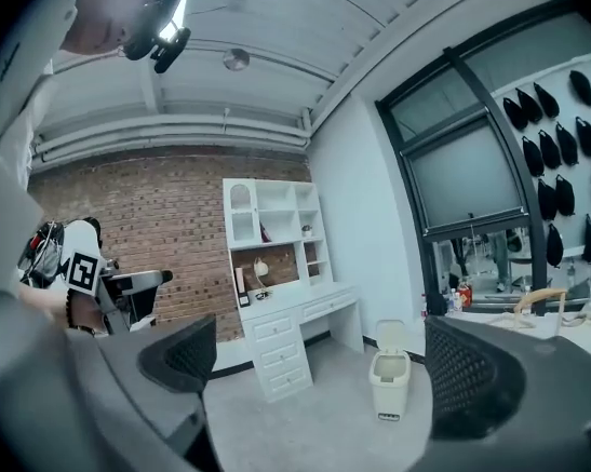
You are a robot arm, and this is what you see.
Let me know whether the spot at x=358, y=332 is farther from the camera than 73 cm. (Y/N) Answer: Y
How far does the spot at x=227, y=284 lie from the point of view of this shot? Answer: approx. 162.5 cm
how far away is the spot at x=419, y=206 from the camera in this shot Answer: approx. 119.1 cm
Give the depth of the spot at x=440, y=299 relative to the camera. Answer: approx. 87.8 cm
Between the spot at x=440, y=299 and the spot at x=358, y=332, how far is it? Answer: approx. 84.4 cm
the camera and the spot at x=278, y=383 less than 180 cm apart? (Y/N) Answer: Y
